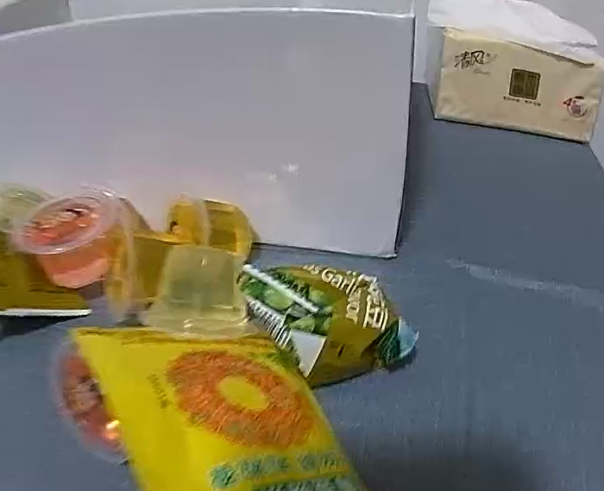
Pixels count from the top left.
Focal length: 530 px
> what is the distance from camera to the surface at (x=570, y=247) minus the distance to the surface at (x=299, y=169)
4 cm.
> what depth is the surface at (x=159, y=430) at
13 cm.
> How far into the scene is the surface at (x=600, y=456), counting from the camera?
17 cm.
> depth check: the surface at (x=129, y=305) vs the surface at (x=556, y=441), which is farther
The surface at (x=129, y=305).
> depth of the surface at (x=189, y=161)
25 cm.
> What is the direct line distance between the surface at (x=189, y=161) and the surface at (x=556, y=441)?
20 cm.
